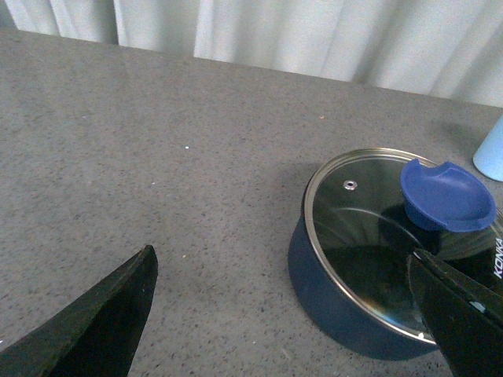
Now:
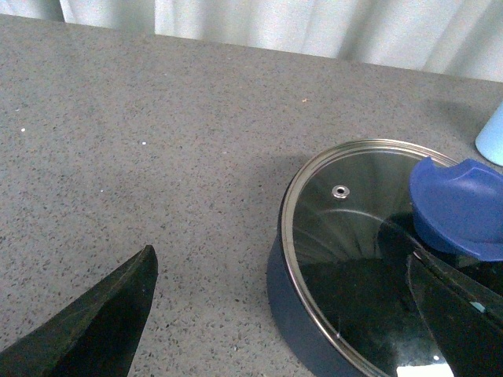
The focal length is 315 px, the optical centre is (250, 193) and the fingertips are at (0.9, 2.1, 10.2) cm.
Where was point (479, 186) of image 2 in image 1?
[455, 181]
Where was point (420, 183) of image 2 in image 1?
[408, 177]
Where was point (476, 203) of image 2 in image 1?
[452, 193]
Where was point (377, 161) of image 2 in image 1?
[379, 165]
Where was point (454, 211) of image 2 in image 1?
[435, 198]
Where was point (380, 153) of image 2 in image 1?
[383, 159]
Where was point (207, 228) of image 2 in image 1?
[239, 218]
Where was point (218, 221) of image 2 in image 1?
[248, 212]
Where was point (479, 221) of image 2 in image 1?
[453, 205]
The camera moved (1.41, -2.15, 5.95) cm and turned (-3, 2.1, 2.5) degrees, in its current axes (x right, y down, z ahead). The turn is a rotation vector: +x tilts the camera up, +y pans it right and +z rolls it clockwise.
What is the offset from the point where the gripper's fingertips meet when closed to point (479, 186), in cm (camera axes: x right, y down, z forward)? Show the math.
In image 1: (455, 181)
Lens distortion: small
With the camera's turn undone = (455, 181) rotated by (3, -2.1, -2.5) degrees = (439, 156)
Shift in x = 439 - 479 = -40 px
Pixels from centre = 439 - 250 = 189 px
Depth = (focal length * move right - pixels from centre * move ahead) / shift = (315 * 1.41 - 189 * 5.95) / (-40) = (444.15 - 1124.55) / (-40) = -680.4 / (-40) = 17.0 cm
Right of the camera ≈ 12.6 cm
Down from the camera ≈ -0.4 cm
From the fingertips = (right, down, depth) - fingertips = (12.6, -0.4, 17.0) - (0.9, 2.1, 10.2) = (11.7, -2.5, 6.8) cm
If I closed now, would that point be between the fingertips? no
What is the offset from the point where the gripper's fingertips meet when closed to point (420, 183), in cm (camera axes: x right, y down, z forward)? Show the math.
In image 1: (408, 177)
Lens distortion: small
With the camera's turn undone = (408, 177) rotated by (3, -2.1, -2.5) degrees = (393, 154)
Shift in y = 154 - 183 = -29 px
Pixels from centre = 154 - 193 = -39 px
Depth = (focal length * move down - pixels from centre * move ahead) / shift = (315 * (-2.15) - (-39) * 5.95) / (-29) = (-677.25 - (-232.05)) / (-29) = -445.2 / (-29) = 15.4 cm
Right of the camera = (x - centre x) * depth / focal length = (420 - 250) * 15.4 / 315 = 8.3 cm
Down from the camera = (y - centre y) * depth / focal length = (183 - 193) * 15.4 / 315 = -0.5 cm
From the fingertips = (right, down, depth) - fingertips = (8.3, -0.5, 15.4) - (0.9, 2.1, 10.2) = (7.4, -2.6, 5.2) cm
If I closed now, would that point be between the fingertips? no
